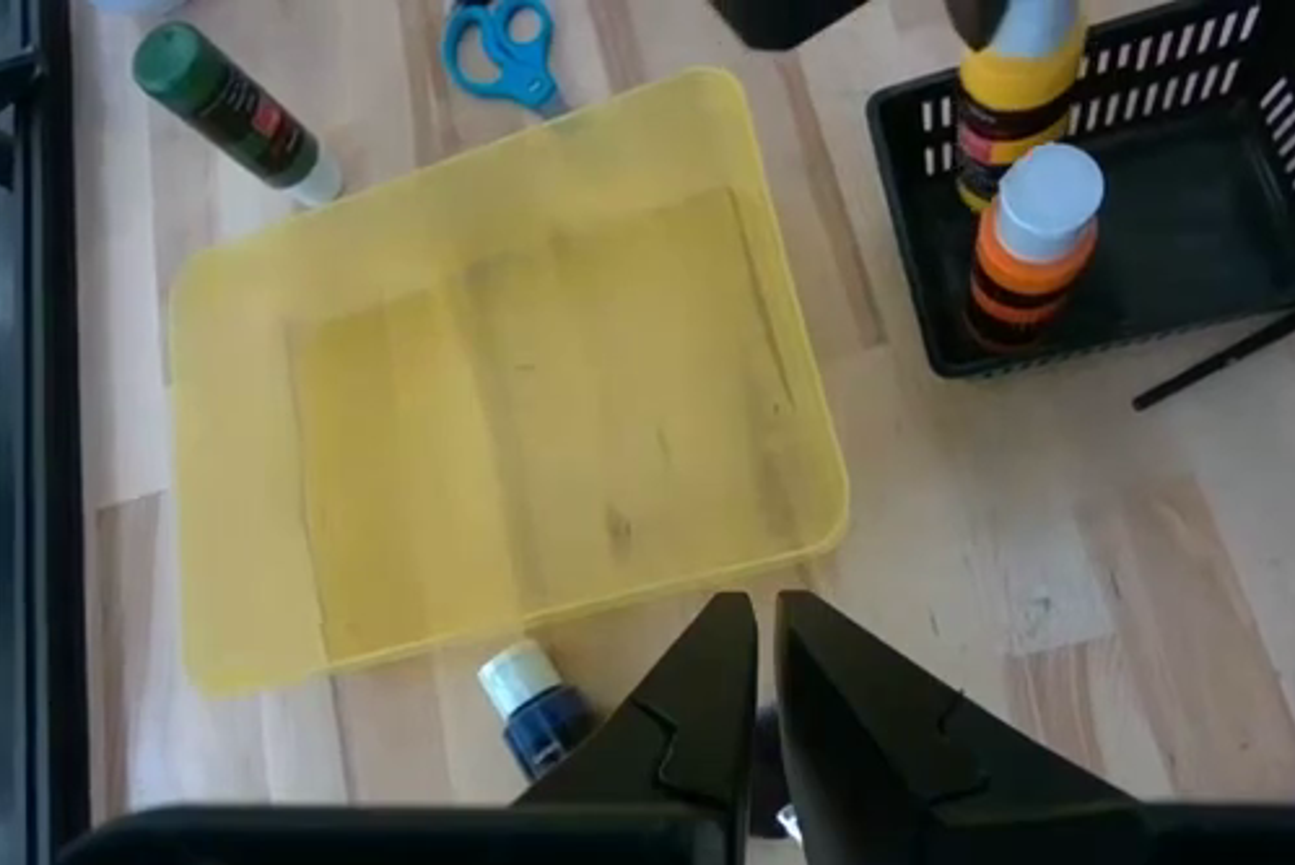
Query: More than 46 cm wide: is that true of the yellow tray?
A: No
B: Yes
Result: A
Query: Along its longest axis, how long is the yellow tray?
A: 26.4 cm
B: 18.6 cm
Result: A
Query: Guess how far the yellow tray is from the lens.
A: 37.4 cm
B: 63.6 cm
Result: A
